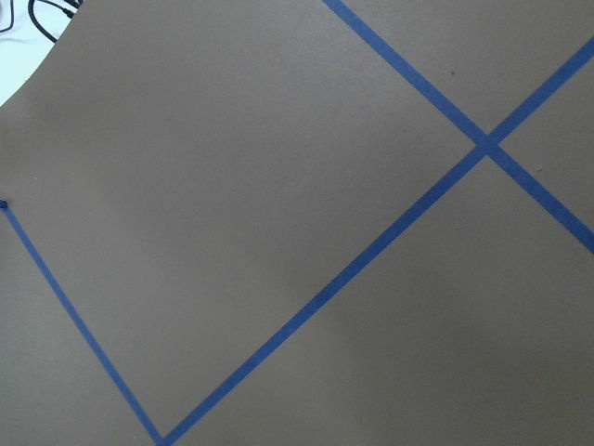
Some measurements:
Out of the surface at [523, 268] and the surface at [266, 117], which is closer in?
The surface at [523, 268], it seems.
Out of the surface at [545, 255] and the surface at [164, 233], which is closer in?
The surface at [545, 255], it seems.
Out of the surface at [260, 50] and the surface at [80, 371], which is closer in?
The surface at [260, 50], it seems.
